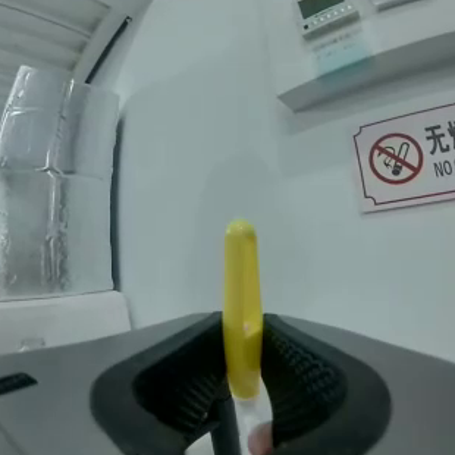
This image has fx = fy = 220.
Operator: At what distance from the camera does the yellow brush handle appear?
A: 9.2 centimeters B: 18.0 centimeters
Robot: A
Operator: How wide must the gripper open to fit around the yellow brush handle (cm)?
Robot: 1.7 centimeters
